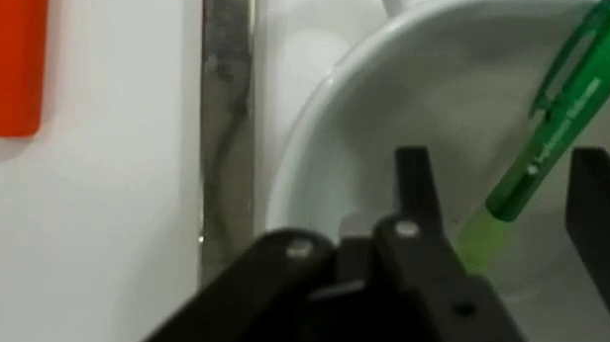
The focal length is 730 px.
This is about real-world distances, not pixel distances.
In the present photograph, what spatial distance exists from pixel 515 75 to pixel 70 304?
170mm

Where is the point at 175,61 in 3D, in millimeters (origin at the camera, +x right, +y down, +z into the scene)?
(-44, -38, 250)

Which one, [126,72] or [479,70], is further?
[126,72]

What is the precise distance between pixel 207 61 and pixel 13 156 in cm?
8.0

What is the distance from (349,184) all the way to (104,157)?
0.10m

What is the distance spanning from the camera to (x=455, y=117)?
0.703 ft

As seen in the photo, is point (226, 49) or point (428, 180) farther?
point (226, 49)

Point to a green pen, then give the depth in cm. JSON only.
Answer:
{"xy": [583, 96], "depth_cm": 17.1}

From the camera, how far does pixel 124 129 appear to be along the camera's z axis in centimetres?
25.5

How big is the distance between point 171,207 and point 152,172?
0.044 ft

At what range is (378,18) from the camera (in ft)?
0.79

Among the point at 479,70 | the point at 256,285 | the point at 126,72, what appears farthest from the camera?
the point at 126,72

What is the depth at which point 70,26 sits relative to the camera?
9.97 inches

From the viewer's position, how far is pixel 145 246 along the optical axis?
0.26 metres

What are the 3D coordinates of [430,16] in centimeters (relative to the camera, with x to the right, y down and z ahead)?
(2.7, -3.4, 15.4)

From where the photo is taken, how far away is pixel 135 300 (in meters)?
0.26

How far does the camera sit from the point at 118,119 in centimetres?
25.5

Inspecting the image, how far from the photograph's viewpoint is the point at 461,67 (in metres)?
0.20
